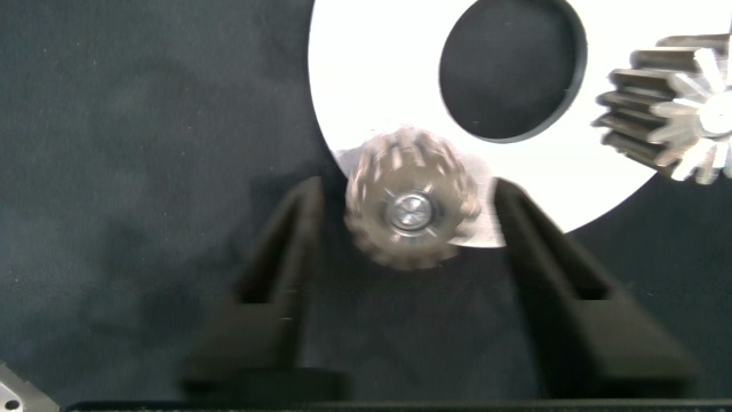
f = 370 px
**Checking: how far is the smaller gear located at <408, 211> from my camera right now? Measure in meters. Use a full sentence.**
The distance from the camera to the smaller gear located at <408, 211> is 0.106 m.

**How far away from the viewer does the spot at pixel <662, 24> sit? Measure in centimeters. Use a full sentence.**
Looking through the camera, the spot at pixel <662, 24> is about 12.0 cm away.

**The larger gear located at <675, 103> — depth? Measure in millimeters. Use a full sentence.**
The depth of the larger gear located at <675, 103> is 108 mm.

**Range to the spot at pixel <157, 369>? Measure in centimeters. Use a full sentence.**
The z-distance from the camera to the spot at pixel <157, 369> is 18.8 cm.

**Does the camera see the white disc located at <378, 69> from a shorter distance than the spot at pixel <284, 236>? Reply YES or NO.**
NO

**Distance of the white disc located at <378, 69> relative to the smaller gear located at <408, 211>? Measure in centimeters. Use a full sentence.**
distance from the smaller gear located at <408, 211> to the white disc located at <378, 69> is roughly 5.4 cm

